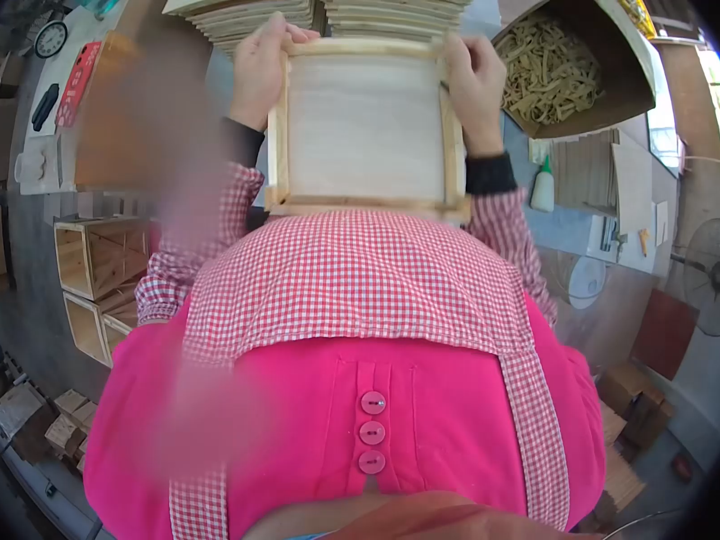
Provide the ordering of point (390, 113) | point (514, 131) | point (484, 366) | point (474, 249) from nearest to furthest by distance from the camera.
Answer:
point (484, 366) < point (474, 249) < point (390, 113) < point (514, 131)

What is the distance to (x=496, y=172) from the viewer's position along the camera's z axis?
256 mm

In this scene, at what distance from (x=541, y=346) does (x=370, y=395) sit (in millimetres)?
124

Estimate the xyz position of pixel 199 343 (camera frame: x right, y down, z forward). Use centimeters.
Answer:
(-9.3, 4.4, 13.8)

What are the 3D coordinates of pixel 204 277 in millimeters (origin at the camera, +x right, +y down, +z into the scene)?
(-110, 6, 175)

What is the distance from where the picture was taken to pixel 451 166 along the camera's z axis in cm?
26.5

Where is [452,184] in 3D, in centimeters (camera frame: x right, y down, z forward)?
(9.8, -8.8, 26.8)

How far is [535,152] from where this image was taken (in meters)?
0.583

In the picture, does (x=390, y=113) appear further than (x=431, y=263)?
Yes

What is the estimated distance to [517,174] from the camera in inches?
23.58

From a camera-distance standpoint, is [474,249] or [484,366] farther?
[474,249]

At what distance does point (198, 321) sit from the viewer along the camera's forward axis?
15.0 centimetres

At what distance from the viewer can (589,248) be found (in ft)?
2.215

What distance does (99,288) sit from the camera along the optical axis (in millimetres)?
600

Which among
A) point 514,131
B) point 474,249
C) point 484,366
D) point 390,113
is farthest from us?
point 514,131

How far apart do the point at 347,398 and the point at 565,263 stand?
138.9 centimetres

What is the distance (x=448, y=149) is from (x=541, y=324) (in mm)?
195

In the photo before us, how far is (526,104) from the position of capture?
1.676ft

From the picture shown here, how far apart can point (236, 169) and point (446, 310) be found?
22.7 centimetres

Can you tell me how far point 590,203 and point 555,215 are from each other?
0.178 meters

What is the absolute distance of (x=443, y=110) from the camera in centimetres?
25.3

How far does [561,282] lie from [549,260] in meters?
0.143
